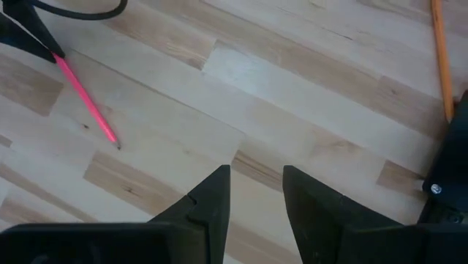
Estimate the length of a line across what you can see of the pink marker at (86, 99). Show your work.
True span ~ 14.5 cm
Endpoints: (56, 54), (119, 148)
Span in pixels = sqrt((119 - 56)**2 + (148 - 54)**2) = 113 px
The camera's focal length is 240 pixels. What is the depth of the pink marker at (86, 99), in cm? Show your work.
Distance from the camera = focal length * true span / span in pixels = 240 * 14.5 / 113 = 30.8 cm
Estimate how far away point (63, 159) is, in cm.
28.5
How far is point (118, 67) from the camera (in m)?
0.29
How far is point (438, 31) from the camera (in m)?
0.28
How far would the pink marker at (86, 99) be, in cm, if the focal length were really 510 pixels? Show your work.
Distance from the camera = focal length * true span / span in pixels = 510 * 14.5 / 113 = 65.4 cm
